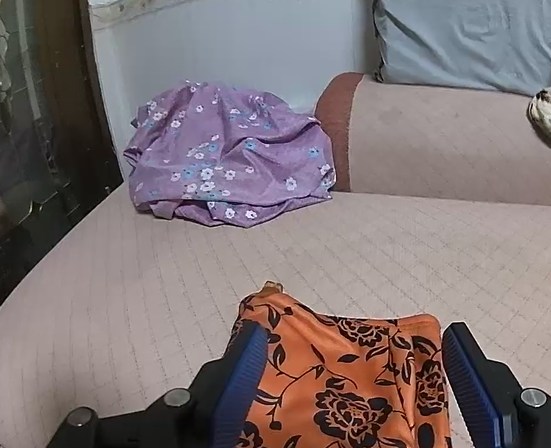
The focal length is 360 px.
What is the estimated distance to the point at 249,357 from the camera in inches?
4.05

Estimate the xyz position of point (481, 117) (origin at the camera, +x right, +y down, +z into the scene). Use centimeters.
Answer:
(43.3, -23.7, 65.6)

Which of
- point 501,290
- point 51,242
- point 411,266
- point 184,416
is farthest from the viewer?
point 51,242

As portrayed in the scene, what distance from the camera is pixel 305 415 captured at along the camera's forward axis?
0.292 m

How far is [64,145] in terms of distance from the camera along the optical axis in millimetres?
1082

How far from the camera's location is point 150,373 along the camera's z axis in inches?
16.28

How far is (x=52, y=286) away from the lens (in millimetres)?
608

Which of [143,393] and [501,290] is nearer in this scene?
[143,393]

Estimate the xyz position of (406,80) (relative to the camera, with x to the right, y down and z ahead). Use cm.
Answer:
(30.2, -35.1, 77.1)

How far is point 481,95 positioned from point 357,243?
0.477m

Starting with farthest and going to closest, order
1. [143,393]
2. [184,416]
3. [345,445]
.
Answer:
[143,393] > [345,445] > [184,416]

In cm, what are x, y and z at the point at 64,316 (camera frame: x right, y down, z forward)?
(-37.4, 15.0, 52.6)

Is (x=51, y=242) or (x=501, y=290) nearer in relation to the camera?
(x=501, y=290)

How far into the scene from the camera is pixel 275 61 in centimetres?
99.8

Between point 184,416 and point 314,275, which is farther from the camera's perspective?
point 314,275

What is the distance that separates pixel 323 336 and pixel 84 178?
1154 millimetres

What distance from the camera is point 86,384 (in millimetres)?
400

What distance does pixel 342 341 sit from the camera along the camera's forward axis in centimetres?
37.7

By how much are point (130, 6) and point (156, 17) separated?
139 millimetres

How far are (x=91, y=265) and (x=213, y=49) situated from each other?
29.97 inches

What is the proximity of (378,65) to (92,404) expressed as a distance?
995mm

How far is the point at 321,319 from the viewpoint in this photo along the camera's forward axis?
403mm

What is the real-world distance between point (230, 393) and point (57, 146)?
1.268 meters
